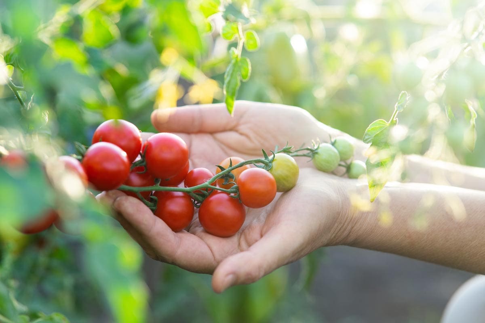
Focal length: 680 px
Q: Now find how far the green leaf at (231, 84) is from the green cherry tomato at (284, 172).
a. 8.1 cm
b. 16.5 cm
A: a.
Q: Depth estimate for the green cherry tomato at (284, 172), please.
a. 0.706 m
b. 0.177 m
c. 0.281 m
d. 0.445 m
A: d.
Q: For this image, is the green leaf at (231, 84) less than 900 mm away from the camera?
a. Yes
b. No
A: a.
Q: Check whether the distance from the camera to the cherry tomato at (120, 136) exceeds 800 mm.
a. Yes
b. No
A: b.
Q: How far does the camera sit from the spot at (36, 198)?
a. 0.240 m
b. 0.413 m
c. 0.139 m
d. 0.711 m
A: a.
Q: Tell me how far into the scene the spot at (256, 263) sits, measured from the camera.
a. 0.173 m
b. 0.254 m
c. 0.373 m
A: c.
